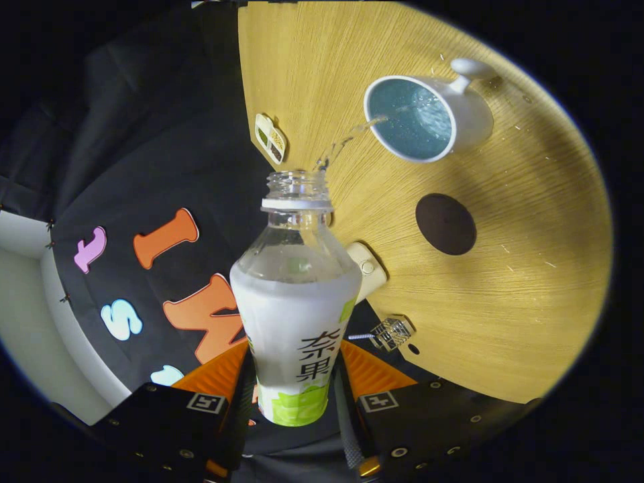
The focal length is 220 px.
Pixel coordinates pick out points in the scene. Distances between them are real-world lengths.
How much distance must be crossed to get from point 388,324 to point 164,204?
3.100 ft

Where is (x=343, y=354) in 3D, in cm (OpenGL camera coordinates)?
(1.5, -7.8, -11.8)

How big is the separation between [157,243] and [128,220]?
0.23 m

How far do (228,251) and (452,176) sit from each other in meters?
0.71

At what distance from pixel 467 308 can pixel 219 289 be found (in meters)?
0.74

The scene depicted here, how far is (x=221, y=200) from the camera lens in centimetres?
75.8

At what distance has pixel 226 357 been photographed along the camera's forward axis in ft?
0.34

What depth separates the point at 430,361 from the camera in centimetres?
59.0

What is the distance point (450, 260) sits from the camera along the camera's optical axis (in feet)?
1.06

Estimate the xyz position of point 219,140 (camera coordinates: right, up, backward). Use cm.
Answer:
(-43.8, 52.5, -80.3)

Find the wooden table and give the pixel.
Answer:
(530, 268)

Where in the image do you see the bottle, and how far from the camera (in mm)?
(294,302), 78 mm

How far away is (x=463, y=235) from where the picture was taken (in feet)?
0.90

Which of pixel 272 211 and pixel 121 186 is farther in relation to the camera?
pixel 121 186

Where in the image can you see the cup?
(419, 117)

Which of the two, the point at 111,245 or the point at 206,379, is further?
the point at 111,245

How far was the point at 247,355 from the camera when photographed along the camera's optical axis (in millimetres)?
114

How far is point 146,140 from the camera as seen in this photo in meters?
0.71

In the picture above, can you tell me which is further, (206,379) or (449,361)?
(449,361)

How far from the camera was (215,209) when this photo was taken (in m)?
0.75
